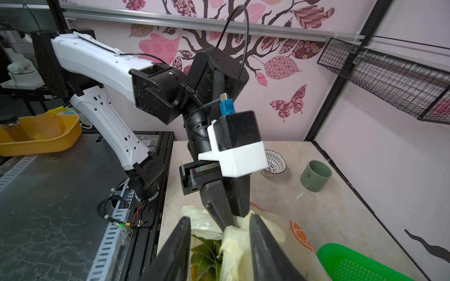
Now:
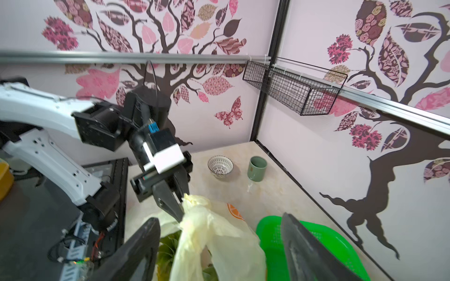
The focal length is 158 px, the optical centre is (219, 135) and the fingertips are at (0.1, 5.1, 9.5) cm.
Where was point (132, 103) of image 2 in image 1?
[201, 69]
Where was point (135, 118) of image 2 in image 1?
[200, 90]
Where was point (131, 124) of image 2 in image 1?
[193, 96]
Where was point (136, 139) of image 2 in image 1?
[194, 116]
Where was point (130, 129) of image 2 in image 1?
[188, 101]
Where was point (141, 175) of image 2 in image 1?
[193, 165]
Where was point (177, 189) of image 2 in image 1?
[231, 193]
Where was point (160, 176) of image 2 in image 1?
[217, 174]
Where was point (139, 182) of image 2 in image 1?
[190, 173]
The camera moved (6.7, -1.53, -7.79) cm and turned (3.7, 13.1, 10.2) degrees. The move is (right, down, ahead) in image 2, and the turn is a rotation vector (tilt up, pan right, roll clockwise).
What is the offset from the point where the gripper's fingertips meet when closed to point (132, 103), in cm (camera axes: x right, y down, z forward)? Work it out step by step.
Match in image 1: (201, 69)
Lens distortion: small
Without the rotation = (201, 69) rotated by (-3.7, -13.1, -10.2) degrees = (153, 85)
Parallax in x = 153 - 132 = 21 px
Pixels from centre = 153 - 219 = -66 px
Depth = (focal length × move right - pixels from centre × move ahead) / parallax = (158 × 6.7 - (-66) × (-7.79)) / 21 = (1058.6 - 514.14) / 21 = 544.46 / 21 = 25.9 cm
Right of the camera ≈ -14.2 cm
Down from the camera ≈ -4.8 cm
From the fingertips = (right, down, depth) - fingertips = (-14.2, -4.8, 25.9) - (0.1, 5.1, 9.5) = (-14.3, -9.9, 16.4) cm
Would closing now pinch that exact spot? no
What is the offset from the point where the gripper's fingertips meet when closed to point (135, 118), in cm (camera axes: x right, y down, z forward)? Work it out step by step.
Match in image 1: (200, 90)
Lens distortion: small
Without the rotation = (200, 90) rotated by (-3.7, -13.1, -10.2) degrees = (155, 106)
Parallax in x = 155 - 135 = 20 px
Pixels from centre = 155 - 219 = -64 px
Depth = (focal length × move right - pixels from centre × move ahead) / parallax = (158 × 6.7 - (-64) × (-7.79)) / 20 = (1058.6 - 498.56) / 20 = 560.04 / 20 = 28.0 cm
Right of the camera ≈ -14.8 cm
Down from the camera ≈ -2.7 cm
From the fingertips = (right, down, depth) - fingertips = (-14.8, -2.7, 28.0) - (0.1, 5.1, 9.5) = (-14.9, -7.8, 18.5) cm
Would closing now pinch that exact spot? no
